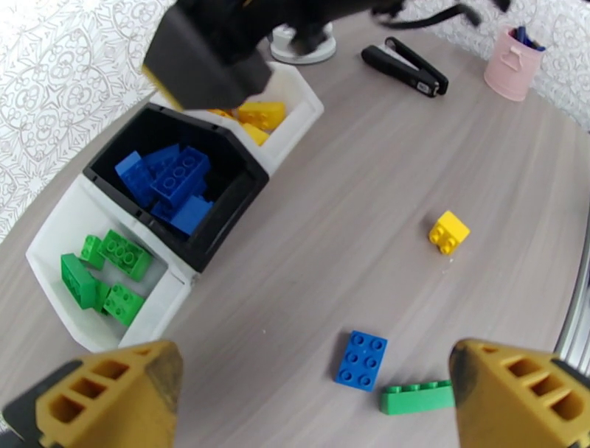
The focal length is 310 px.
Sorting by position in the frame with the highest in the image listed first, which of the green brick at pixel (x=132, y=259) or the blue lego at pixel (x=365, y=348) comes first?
the green brick
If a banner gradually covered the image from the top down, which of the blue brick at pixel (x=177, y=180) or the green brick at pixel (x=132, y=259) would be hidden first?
the blue brick
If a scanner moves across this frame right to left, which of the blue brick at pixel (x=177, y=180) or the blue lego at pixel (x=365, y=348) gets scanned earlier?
the blue lego
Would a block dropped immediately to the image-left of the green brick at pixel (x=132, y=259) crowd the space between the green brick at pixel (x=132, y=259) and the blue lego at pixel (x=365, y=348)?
no
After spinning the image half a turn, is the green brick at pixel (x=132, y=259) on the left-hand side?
no
